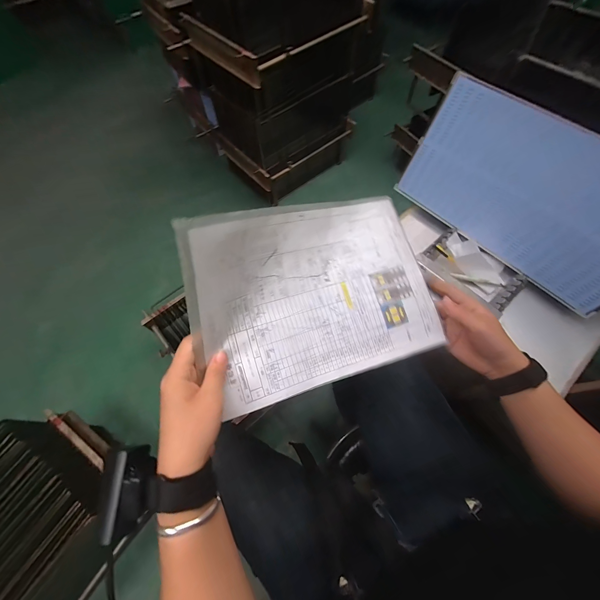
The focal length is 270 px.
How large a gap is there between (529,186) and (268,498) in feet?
2.489

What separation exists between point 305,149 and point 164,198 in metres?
1.310

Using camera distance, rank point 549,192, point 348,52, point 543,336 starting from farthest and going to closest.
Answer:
point 348,52
point 543,336
point 549,192

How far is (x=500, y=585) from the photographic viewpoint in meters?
0.361

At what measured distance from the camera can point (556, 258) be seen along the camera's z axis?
0.645m

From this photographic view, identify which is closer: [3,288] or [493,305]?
[493,305]

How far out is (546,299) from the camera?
57.3 cm

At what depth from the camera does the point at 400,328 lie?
355 millimetres

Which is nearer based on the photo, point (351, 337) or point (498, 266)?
point (351, 337)

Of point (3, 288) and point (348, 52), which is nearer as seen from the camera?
point (348, 52)

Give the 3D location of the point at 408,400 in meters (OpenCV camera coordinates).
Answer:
(0.200, 0.186, 0.506)

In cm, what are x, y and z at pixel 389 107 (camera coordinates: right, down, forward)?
(48.8, -104.8, 149.7)

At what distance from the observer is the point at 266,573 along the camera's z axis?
429mm

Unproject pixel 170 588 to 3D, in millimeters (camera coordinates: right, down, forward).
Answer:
(-106, 235, 224)

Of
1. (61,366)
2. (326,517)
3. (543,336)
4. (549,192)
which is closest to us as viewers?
(326,517)

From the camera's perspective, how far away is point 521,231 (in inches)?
25.73

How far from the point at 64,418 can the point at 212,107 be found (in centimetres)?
130.2

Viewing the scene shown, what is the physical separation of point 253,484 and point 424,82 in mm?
1423

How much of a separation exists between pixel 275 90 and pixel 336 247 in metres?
0.871

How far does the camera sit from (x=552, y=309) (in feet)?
1.894

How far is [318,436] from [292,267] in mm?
795

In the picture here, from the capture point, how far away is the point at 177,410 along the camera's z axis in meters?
0.248

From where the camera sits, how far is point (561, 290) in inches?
27.83
